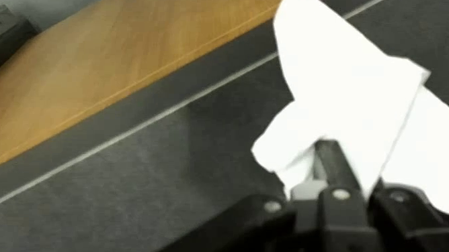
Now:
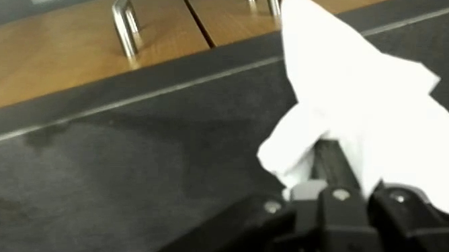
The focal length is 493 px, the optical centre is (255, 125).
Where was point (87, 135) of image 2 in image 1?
[407, 9]
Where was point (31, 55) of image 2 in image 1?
[172, 7]
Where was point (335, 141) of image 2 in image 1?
moved
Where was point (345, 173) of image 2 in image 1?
on the gripper
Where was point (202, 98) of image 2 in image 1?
out of view
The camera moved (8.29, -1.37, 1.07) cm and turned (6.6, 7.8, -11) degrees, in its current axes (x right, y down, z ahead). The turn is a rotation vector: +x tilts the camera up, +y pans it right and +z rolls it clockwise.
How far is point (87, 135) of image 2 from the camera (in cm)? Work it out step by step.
Same point in image 1: (407, 9)
Lens distortion: small
Without the rotation = (407, 9) rotated by (-6.6, -7.8, 11) degrees = (347, 93)
Disparity in x = 347 - 87 = 260 px
Pixels from centre = 347 - 255 = 92 px
Depth = (focal length * move right - pixels from centre * move ahead) / disparity = (493 * 8.29 - 92 * 1.07) / 260 = (4086.97 - 98.44) / 260 = 3988.53 / 260 = 15.3 cm
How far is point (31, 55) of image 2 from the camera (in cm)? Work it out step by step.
Same point in image 1: (172, 7)
Lens distortion: small
Without the rotation = (172, 7) rotated by (-6.6, -7.8, 11) degrees = (123, 43)
Disparity in x = 123 - 31 = 92 px
Pixels from centre = 123 - 255 = -132 px
Depth = (focal length * move right - pixels from centre * move ahead) / disparity = (493 * 8.29 - (-132) * 1.07) / 92 = (4086.97 - (-141.24)) / 92 = 4228.21 / 92 = 46.0 cm
